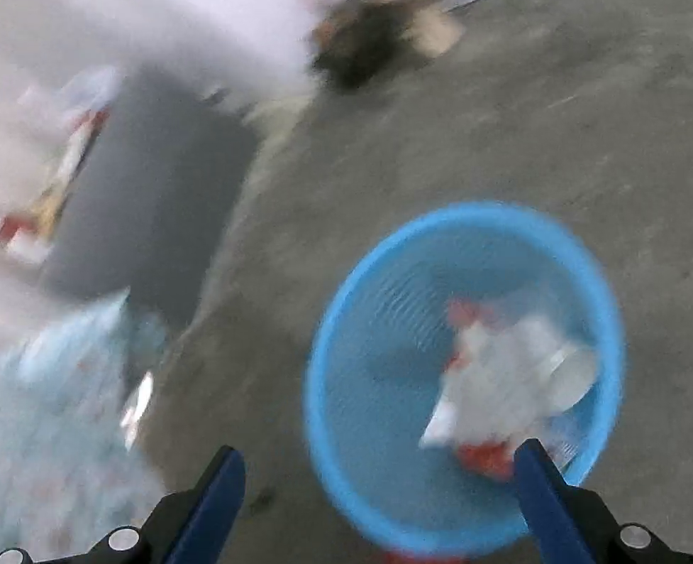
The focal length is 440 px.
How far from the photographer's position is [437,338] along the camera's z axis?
431mm

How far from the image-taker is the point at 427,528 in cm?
26.0

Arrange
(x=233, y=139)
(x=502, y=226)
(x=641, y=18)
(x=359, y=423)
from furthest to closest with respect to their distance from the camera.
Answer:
(x=233, y=139)
(x=641, y=18)
(x=359, y=423)
(x=502, y=226)

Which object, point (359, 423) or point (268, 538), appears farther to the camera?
point (268, 538)

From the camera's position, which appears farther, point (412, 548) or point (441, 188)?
point (441, 188)

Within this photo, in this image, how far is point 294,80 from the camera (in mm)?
1012

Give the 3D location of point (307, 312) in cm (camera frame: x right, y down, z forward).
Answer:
(-6.6, 5.1, 73.2)

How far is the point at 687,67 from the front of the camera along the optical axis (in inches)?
15.93

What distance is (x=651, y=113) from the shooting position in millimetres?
431

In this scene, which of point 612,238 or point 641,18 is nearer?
point 612,238

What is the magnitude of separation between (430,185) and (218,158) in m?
0.609

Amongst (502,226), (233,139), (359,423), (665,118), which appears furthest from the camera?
(233,139)

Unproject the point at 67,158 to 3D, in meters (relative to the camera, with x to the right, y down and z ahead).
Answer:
(-0.658, -0.311, 0.851)

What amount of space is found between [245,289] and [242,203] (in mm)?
263

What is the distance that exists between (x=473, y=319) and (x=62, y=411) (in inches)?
16.42

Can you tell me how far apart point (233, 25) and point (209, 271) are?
60.4cm

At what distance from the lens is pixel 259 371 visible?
0.766 meters

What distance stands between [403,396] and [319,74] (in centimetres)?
91.7

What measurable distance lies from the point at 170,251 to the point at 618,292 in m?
0.906

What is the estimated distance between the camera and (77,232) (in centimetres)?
80.9

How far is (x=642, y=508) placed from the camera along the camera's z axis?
12.01 inches

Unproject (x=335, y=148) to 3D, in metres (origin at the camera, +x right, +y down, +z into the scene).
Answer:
(-0.024, -0.269, 0.855)

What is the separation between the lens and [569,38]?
0.558 meters
